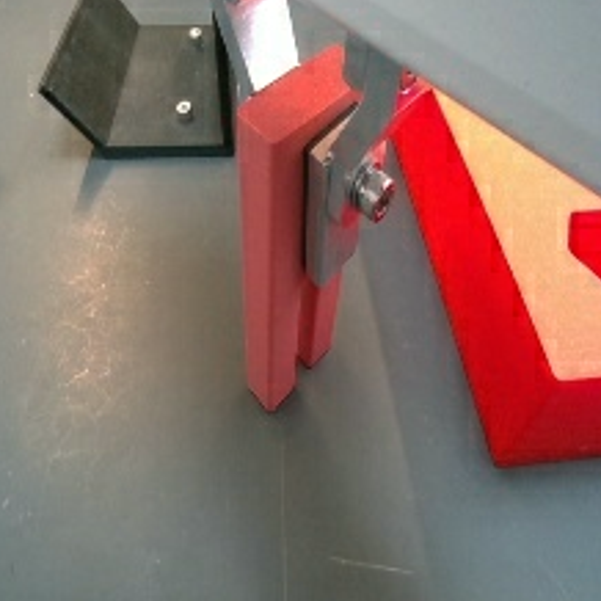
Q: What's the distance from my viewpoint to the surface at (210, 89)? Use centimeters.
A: About 29.0 centimeters.
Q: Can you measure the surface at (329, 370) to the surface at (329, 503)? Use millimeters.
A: About 45 millimeters.
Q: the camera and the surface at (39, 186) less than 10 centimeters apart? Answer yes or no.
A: No.
